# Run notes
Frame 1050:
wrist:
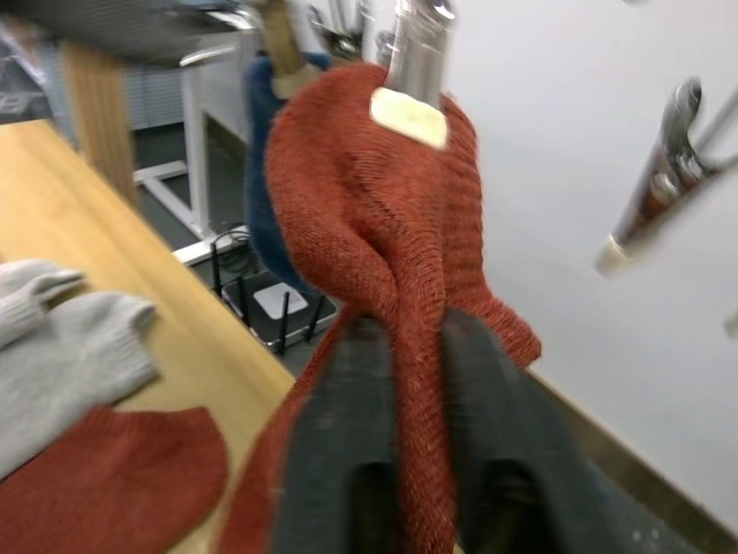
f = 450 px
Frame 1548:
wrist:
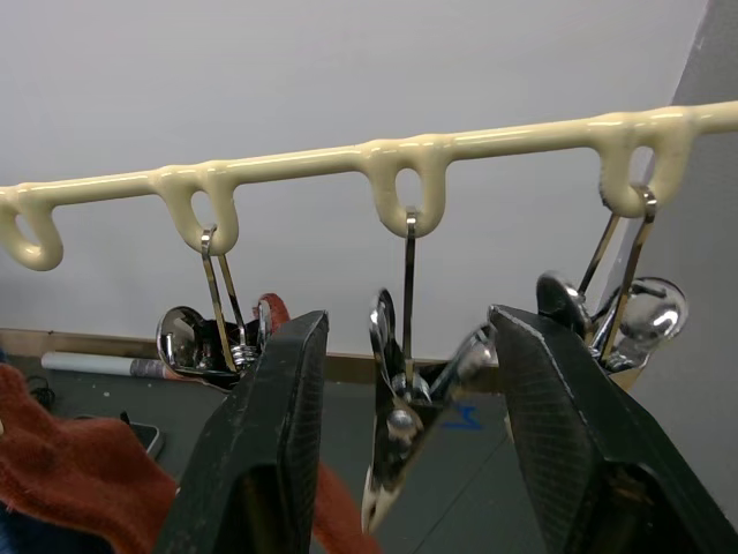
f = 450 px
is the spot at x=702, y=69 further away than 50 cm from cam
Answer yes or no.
yes
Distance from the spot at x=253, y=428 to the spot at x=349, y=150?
5.8 cm
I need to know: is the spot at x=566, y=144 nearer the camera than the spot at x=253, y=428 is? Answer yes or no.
no
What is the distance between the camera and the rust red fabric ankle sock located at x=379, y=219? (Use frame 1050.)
9.6 cm
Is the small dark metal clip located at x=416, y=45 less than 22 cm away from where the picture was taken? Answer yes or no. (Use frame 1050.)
yes
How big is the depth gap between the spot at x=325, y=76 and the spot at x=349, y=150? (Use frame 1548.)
63.3 cm
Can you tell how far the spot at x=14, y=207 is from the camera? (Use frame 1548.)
10.1 cm
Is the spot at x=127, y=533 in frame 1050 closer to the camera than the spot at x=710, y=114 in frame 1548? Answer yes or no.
no
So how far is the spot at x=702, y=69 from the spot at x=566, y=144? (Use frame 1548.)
73.1 cm
